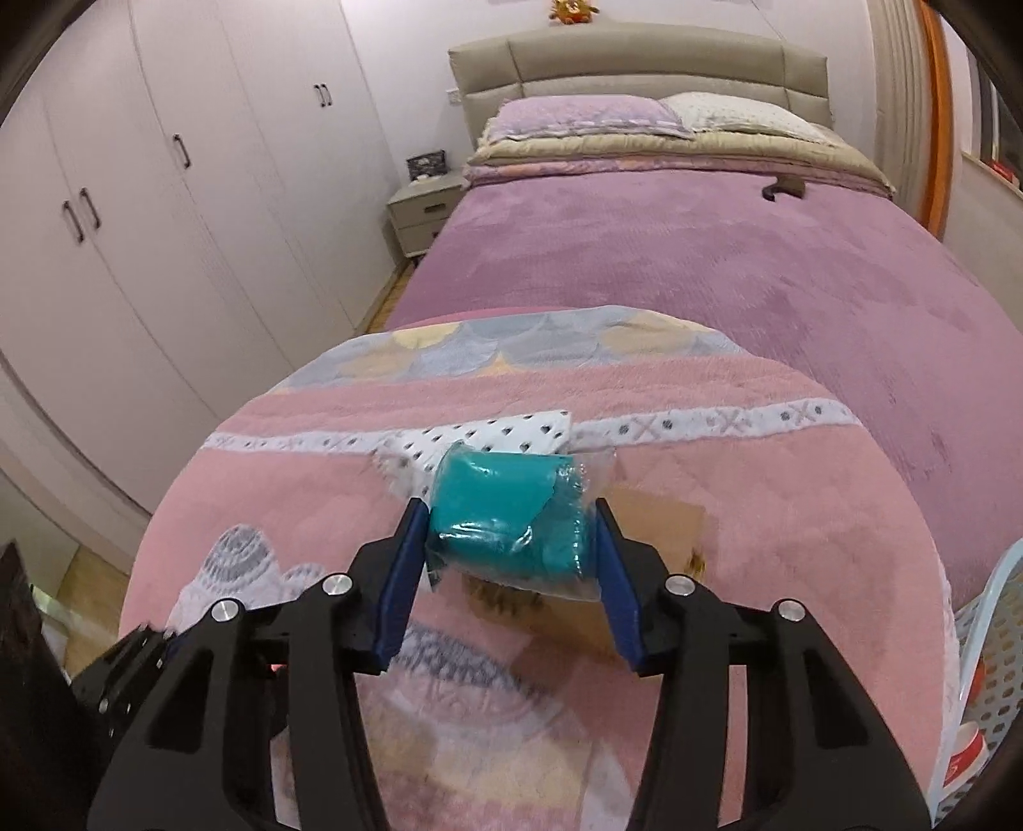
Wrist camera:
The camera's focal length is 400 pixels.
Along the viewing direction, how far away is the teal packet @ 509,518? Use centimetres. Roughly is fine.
11 cm
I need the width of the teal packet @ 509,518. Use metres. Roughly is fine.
0.05 m
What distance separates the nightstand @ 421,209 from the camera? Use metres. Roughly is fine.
1.70 m
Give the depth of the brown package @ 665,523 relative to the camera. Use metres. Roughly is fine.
0.12 m
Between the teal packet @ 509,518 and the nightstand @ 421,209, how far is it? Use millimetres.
1951 mm
